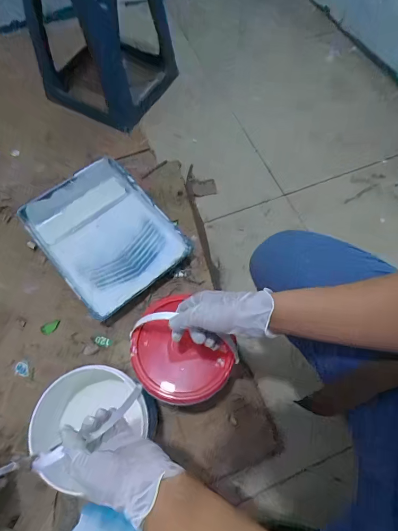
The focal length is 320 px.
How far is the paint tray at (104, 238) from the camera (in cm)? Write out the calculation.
Edges: (64, 181), (147, 288)
Actual size ≈ 33.9 cm
Size in the image = √((147 − 64)² + (288 − 181)²) = 135 px
Distance from the camera = focal length × actual size ÷ size in the image = 320 × 33.9 ÷ 135 = 80.4 cm
